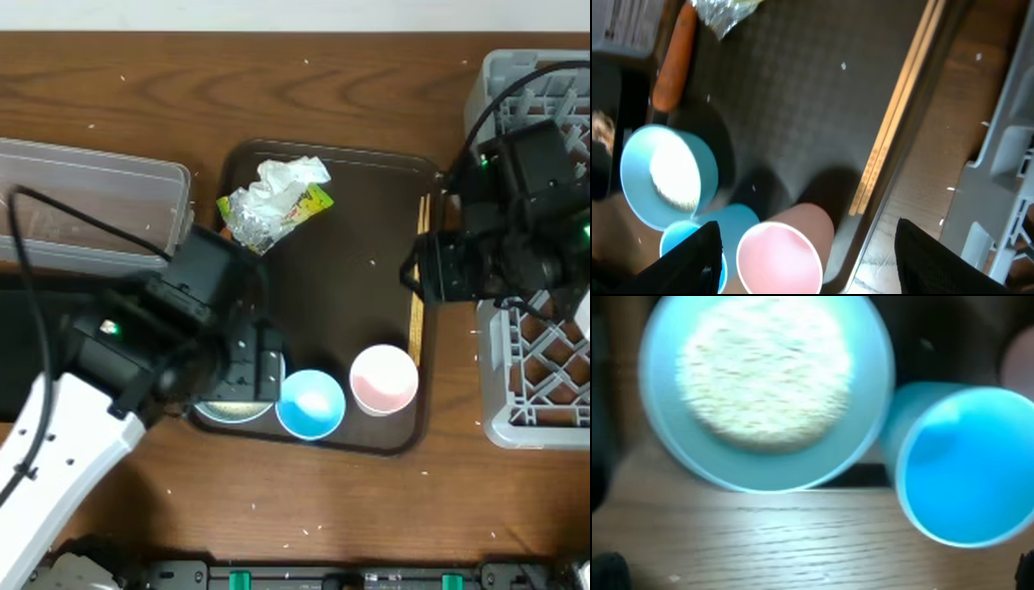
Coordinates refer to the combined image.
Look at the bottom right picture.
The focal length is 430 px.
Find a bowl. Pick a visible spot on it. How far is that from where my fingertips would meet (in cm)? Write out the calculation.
Where the fingertips would meet: pixel (820, 573), depth ≈ 9.5 cm
Bowl: pixel (766, 370), depth ≈ 24.3 cm
Ahead = object depth - fingertip depth = 24.3 - 9.5 = 14.8 cm
Right of the fingertips ≈ -3.2 cm
Down from the fingertips ≈ -6.3 cm
Total distance = √(ahead² + right² + down²) = √(14.8² + (-3.2)² + (-6.3)²) = 16.4 cm
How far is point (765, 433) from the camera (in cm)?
25.2
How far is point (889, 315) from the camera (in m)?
0.256
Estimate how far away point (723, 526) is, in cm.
27.7
